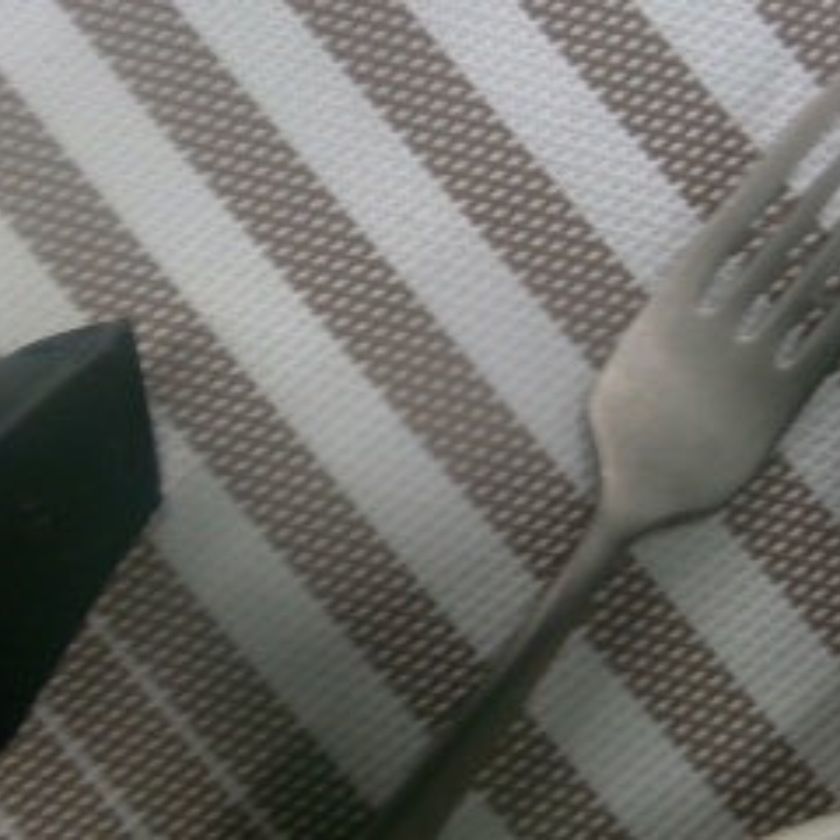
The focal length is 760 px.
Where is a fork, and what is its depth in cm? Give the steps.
Position in the image: (715, 372)
Endpoints: (604, 374), (747, 481)
Apparent size = sqrt((747 - 604)**2 + (481 - 374)**2) = 179 px
Real size ~ 2.3 cm
Depth = focal length * real size / apparent size = 760 * 2.3 / 179 = 9.8 cm
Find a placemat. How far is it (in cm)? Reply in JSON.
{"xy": [379, 194], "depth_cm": 9.8}
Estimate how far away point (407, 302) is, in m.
0.098
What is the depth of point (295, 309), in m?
0.098
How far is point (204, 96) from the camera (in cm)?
9.8
